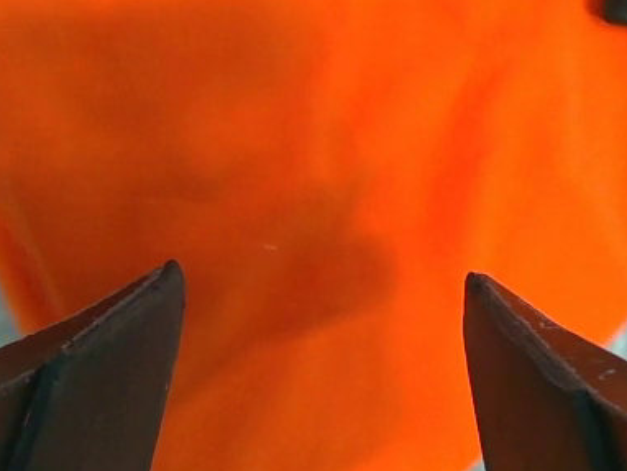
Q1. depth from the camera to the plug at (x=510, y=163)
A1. This image doesn't seem to have a plug in it.

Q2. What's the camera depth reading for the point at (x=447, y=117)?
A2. I'd estimate 21.5 cm.

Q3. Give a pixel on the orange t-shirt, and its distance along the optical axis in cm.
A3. (x=317, y=138), 18.7 cm

